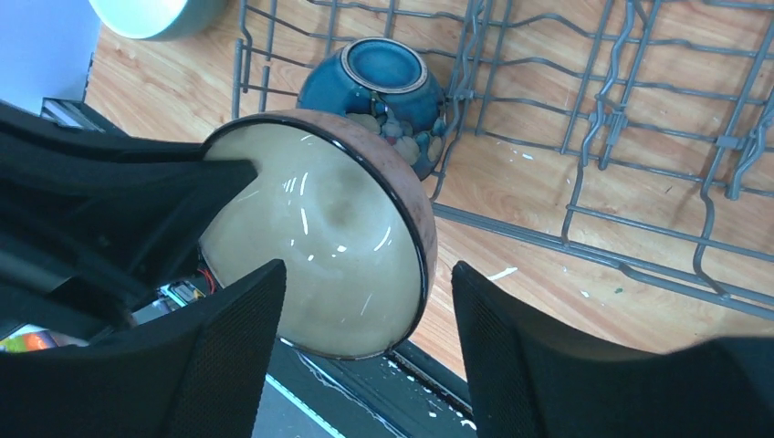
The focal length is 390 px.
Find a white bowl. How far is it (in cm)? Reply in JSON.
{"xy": [141, 20], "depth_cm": 39.9}
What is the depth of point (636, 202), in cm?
30.4
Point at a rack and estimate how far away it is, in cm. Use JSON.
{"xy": [485, 22], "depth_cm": 32.1}
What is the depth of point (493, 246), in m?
0.35
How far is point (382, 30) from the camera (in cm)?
35.5
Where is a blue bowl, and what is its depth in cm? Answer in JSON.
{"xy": [371, 84], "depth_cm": 25.4}
